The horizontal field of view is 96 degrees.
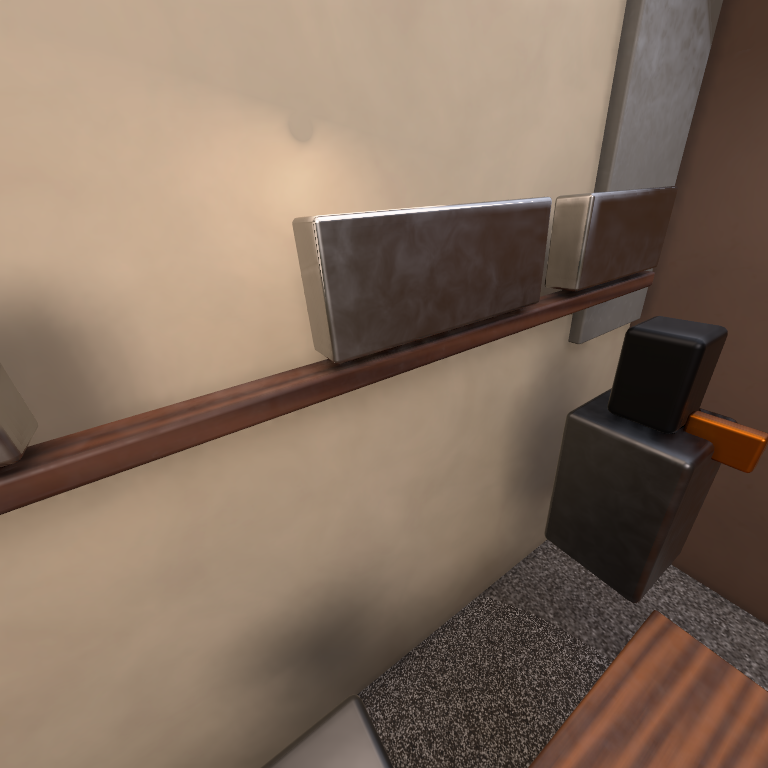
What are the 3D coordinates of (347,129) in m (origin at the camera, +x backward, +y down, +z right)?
(-0.697, -0.515, -0.074)

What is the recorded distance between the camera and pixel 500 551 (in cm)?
178.2

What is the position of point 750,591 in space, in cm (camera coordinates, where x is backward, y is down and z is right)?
(-161.6, 97.4, 172.0)

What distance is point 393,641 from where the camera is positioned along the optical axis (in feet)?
4.92

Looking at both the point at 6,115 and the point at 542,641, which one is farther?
the point at 542,641

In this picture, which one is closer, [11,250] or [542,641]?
[11,250]

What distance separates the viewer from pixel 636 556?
930mm

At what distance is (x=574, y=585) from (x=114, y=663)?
77.91 inches

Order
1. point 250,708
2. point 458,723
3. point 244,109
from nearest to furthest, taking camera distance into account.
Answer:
point 244,109 → point 250,708 → point 458,723

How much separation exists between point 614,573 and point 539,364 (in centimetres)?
73.6

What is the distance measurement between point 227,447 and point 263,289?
36.6 centimetres

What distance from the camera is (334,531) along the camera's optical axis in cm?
106.9

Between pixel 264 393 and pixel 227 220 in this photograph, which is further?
pixel 227 220

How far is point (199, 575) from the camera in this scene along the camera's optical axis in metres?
0.86

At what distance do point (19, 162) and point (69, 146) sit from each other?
6.6 centimetres

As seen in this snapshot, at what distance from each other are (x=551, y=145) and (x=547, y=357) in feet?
2.38

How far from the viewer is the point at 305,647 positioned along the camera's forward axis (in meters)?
1.19

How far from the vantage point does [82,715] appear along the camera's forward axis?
81.8 cm

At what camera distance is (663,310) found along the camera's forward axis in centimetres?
157.1

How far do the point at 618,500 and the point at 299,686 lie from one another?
1257mm

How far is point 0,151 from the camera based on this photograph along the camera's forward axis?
46.9 centimetres

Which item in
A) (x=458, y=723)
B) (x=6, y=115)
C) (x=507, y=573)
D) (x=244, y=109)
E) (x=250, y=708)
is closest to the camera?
(x=6, y=115)

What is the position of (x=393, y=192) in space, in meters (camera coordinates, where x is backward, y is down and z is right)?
(-0.796, -0.443, 0.022)
